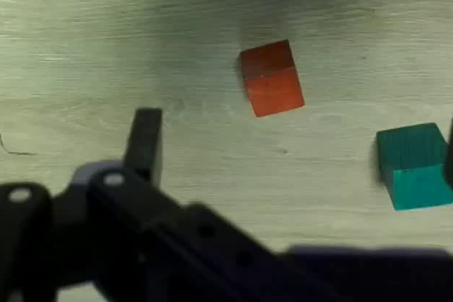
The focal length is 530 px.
1. How much jaw opening does the orange block at [272, 80] require?
Maybe 4.3cm.
2. how far apart the green block at [416, 168] and the orange block at [272, 80]
It comes to 14.0cm.
